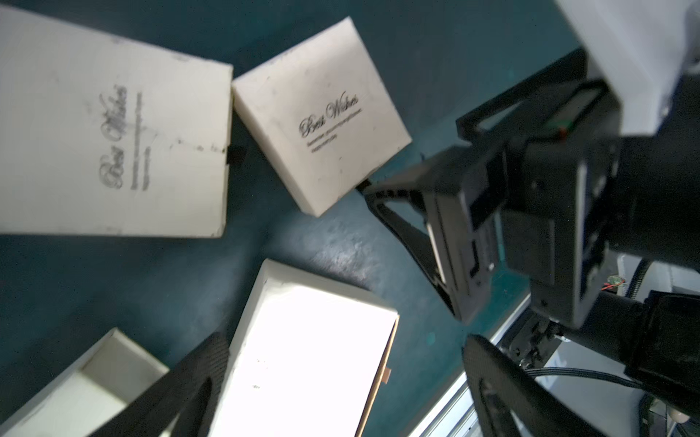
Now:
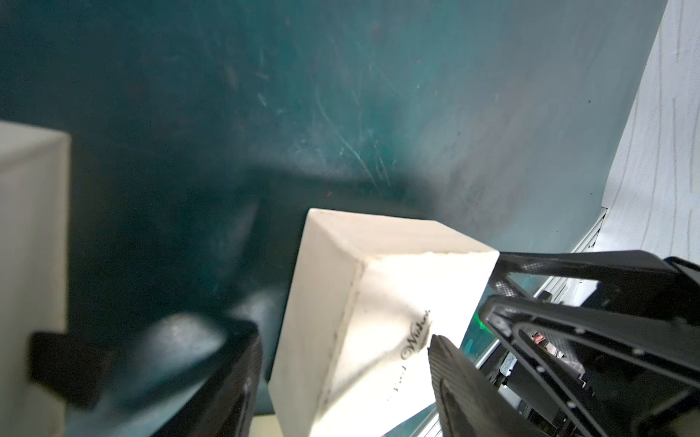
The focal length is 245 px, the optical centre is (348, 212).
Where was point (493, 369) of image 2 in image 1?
[543, 320]
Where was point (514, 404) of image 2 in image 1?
[592, 369]
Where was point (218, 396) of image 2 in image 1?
on the gripper
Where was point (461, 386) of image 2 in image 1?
on the gripper
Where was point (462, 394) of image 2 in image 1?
on the gripper
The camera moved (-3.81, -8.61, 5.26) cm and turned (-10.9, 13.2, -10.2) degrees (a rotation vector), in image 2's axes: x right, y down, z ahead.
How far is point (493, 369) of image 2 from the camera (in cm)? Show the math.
Match in image 1: (543, 320)
Lens distortion: small, but non-square pixels can throw off triangulation
Depth by eye: about 29.1 cm
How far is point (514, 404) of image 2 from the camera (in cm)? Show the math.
Match in image 1: (592, 369)
Lens distortion: small, but non-square pixels can throw off triangulation
Depth by eye: about 32.7 cm
